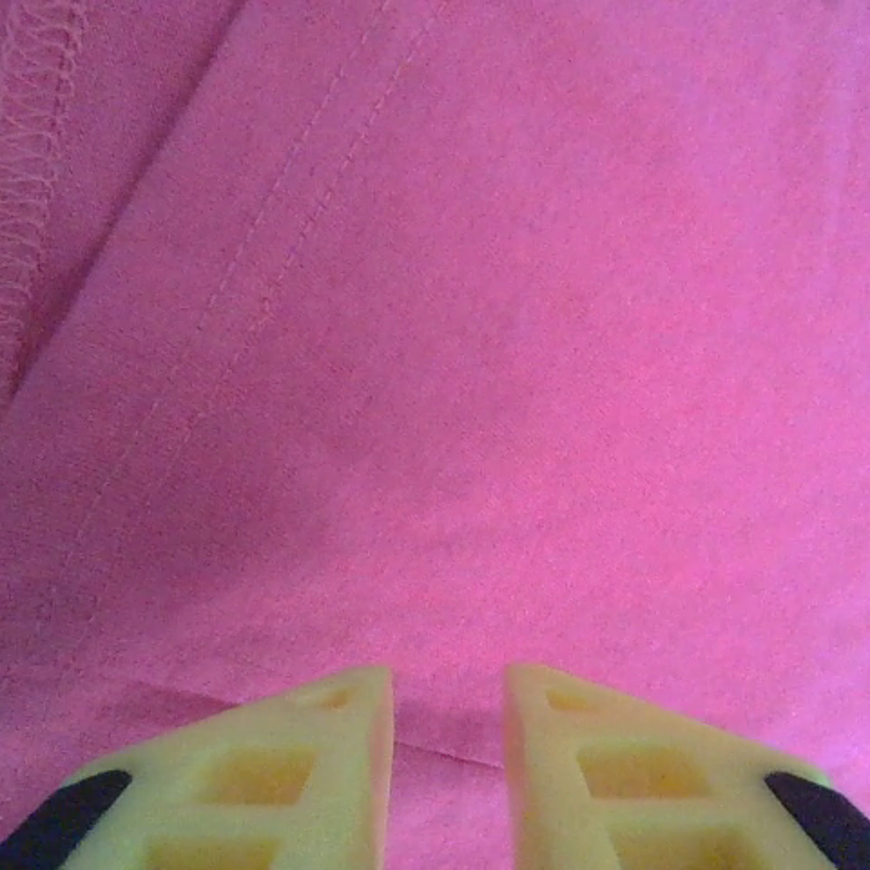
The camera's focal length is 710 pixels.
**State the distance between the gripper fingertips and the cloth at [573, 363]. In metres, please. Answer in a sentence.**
Measured at the fingertips, my distance to the cloth at [573, 363] is 0.065 metres.

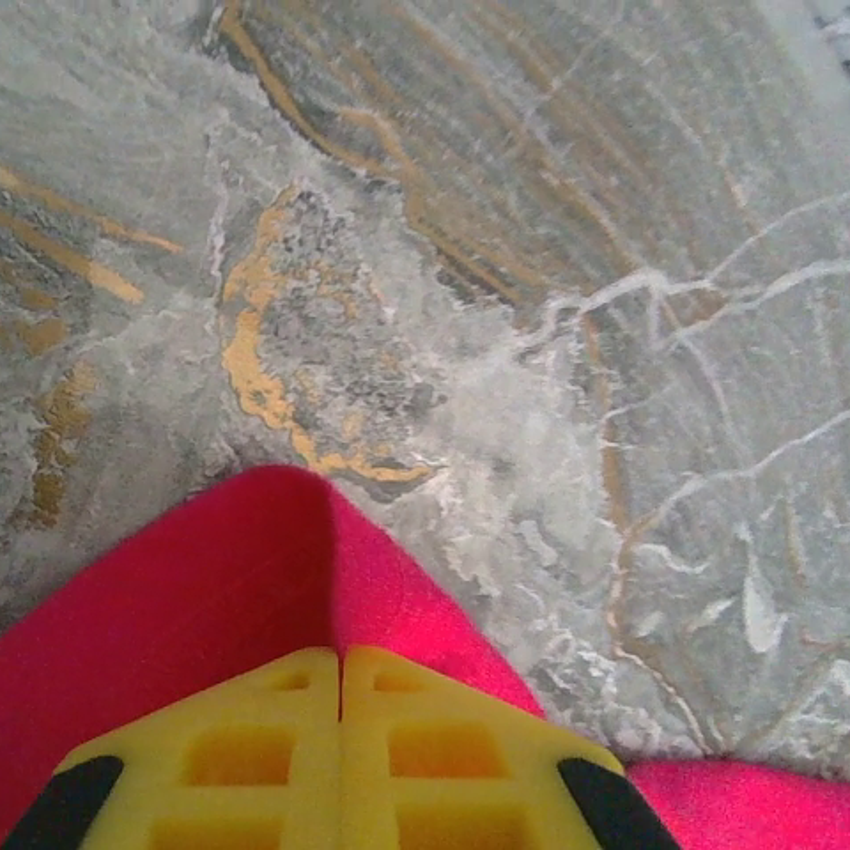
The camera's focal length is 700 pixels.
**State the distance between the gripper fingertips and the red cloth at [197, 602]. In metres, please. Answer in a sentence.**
Measured at the fingertips, my distance to the red cloth at [197, 602] is 0.023 metres.

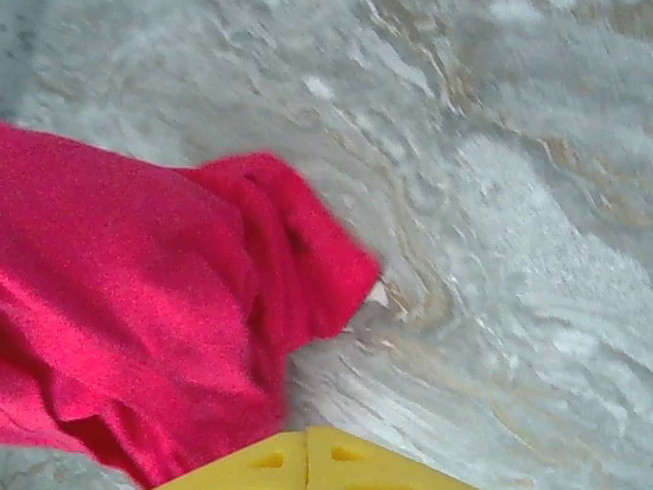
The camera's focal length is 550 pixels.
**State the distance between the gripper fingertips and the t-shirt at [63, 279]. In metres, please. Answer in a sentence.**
Measured at the fingertips, my distance to the t-shirt at [63, 279] is 0.189 metres.

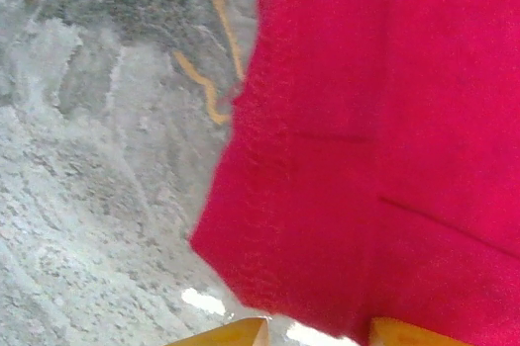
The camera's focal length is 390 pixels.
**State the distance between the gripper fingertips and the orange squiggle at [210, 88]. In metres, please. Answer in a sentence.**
Measured at the fingertips, my distance to the orange squiggle at [210, 88] is 0.066 metres.

